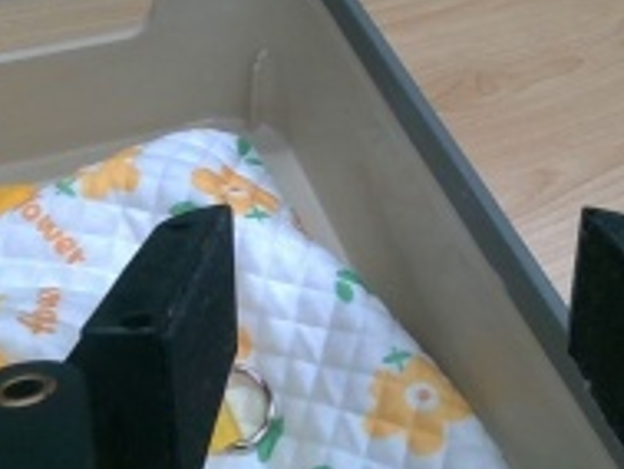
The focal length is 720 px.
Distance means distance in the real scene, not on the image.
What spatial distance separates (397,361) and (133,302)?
139 millimetres

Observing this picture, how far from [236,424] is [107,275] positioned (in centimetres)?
6.0

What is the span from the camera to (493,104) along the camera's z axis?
13.03 inches

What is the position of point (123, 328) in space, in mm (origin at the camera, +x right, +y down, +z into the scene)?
(-18, 9, 72)

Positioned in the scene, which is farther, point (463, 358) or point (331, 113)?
point (331, 113)

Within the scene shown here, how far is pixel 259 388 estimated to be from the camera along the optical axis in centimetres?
21.7

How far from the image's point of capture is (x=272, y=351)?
0.22 m

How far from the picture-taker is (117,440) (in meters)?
0.07

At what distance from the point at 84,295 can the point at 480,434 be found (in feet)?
0.39

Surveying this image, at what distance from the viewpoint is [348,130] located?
24.2cm

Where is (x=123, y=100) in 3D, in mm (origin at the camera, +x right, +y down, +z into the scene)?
(-72, -52, 278)

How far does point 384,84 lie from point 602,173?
146mm

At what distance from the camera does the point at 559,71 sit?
0.35 meters

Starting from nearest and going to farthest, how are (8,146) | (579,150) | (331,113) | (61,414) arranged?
(61,414) → (331,113) → (8,146) → (579,150)

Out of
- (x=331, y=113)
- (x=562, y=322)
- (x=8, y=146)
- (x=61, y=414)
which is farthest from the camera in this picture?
(x=8, y=146)

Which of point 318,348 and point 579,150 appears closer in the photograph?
point 318,348

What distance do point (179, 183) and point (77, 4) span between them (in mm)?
100

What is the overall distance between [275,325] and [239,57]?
0.378 feet

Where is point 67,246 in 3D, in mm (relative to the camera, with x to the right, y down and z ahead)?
(-74, 3, 221)

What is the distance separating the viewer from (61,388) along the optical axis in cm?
6.7

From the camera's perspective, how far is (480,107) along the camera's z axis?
1.080 ft

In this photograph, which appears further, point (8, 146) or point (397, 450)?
point (8, 146)

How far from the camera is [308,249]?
224 millimetres
